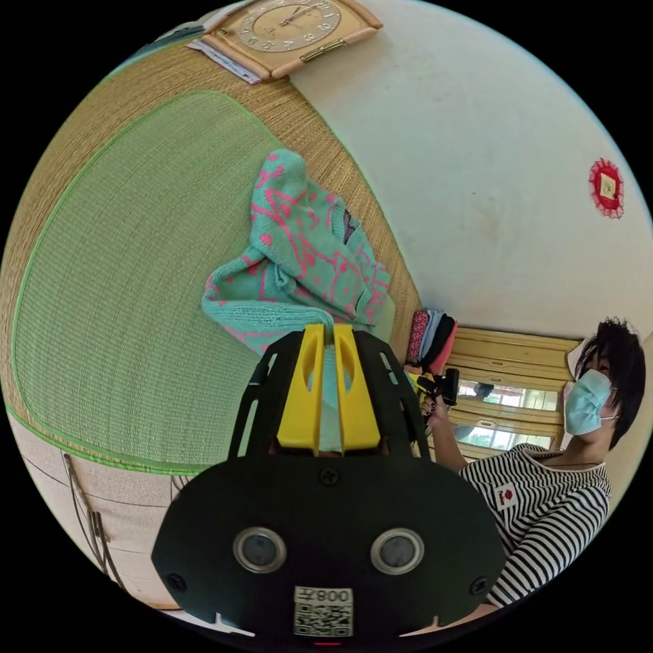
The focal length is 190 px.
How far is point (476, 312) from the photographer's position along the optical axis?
109.2 cm

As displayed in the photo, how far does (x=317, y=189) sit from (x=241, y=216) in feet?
0.646

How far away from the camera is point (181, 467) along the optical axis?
0.702 feet

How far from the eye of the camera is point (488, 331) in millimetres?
1206

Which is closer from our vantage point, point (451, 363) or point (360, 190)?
point (360, 190)

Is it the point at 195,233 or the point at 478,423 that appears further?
the point at 478,423

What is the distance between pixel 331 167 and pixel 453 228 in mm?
506

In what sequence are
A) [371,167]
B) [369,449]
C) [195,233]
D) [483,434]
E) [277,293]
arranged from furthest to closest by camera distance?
[483,434], [371,167], [277,293], [195,233], [369,449]

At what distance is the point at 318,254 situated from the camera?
1.201 ft

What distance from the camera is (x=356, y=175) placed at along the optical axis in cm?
48.2

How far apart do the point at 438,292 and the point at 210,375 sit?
3.971 feet

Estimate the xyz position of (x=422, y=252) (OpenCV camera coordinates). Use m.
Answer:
(0.438, -0.377, 0.786)

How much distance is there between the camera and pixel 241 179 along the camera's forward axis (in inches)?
9.52

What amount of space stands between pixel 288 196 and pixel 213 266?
17.7cm

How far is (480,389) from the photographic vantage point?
1.180 meters

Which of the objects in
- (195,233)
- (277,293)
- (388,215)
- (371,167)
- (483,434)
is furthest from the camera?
(483,434)

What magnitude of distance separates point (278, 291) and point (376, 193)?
55.4cm

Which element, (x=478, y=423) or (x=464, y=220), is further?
(x=478, y=423)

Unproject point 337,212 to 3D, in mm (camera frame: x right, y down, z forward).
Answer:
(22, -300, 421)

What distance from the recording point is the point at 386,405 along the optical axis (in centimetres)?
7.4

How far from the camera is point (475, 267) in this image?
72.0 centimetres

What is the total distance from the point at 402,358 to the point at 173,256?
1.067m

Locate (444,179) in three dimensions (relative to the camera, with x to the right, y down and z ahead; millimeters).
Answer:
(357, -474, 410)
